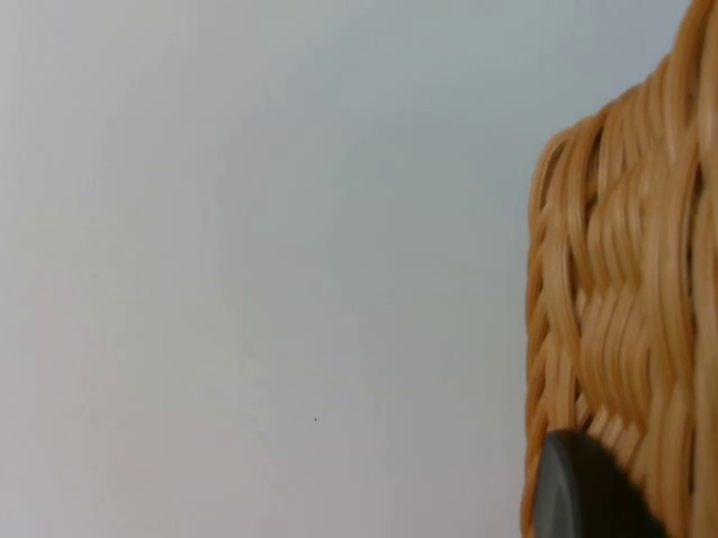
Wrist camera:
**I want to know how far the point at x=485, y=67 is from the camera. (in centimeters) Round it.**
31 centimeters

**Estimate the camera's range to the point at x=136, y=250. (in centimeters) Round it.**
24 centimeters

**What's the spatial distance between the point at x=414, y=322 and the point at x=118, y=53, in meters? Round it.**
0.15 meters

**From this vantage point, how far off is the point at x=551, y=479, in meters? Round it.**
0.11 meters

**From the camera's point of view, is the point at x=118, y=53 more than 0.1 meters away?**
Yes

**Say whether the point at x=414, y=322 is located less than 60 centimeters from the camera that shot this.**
Yes

